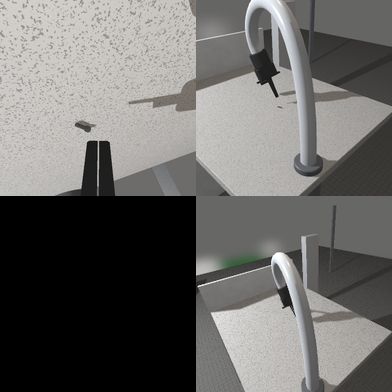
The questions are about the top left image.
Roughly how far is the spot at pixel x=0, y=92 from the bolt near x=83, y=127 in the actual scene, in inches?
2.9 in
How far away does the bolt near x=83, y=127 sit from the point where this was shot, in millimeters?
139 mm
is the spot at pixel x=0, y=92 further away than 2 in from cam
Yep
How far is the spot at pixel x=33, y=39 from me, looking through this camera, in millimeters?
70 mm
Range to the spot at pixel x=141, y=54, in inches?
3.8 in
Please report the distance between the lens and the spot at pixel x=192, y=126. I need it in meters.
0.241 m
